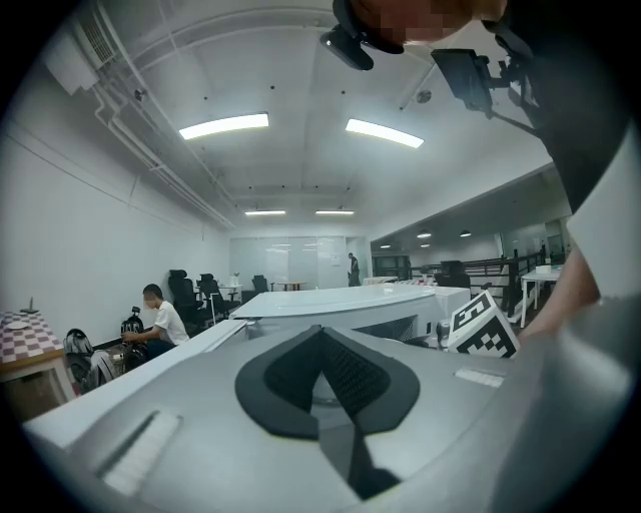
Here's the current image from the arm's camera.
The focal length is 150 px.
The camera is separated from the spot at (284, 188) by 4842mm.
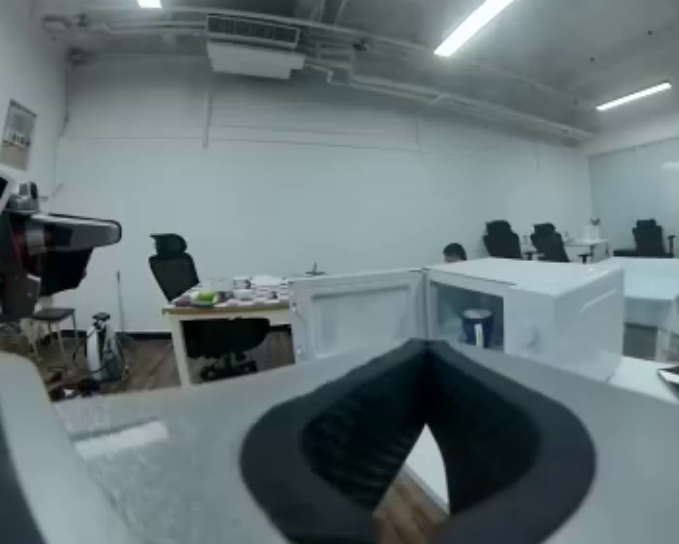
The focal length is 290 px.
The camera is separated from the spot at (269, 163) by 3408mm.
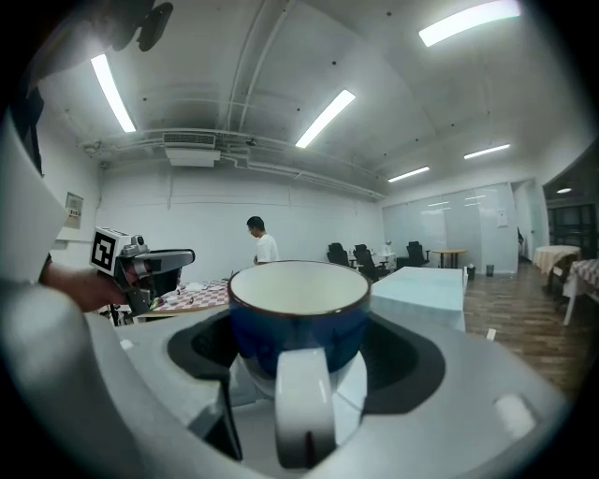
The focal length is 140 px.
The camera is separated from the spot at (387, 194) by 5018mm.
